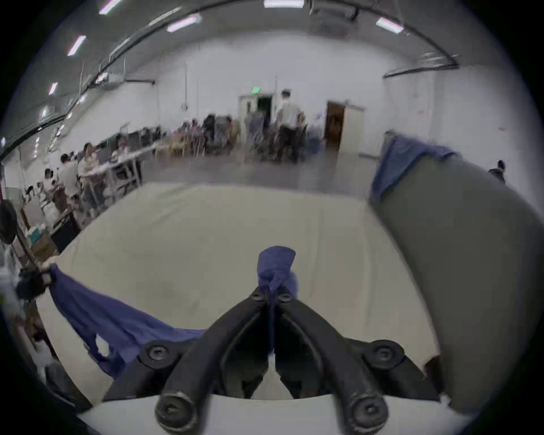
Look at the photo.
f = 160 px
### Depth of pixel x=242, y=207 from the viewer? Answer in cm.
around 90.8 centimetres

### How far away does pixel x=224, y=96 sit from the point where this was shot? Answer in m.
around 5.313 metres

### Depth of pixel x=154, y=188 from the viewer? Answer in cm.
around 113.0 centimetres

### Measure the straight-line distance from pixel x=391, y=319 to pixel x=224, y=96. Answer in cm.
around 768.8 centimetres

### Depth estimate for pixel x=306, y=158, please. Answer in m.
around 4.449 metres

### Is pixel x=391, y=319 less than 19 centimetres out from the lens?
no

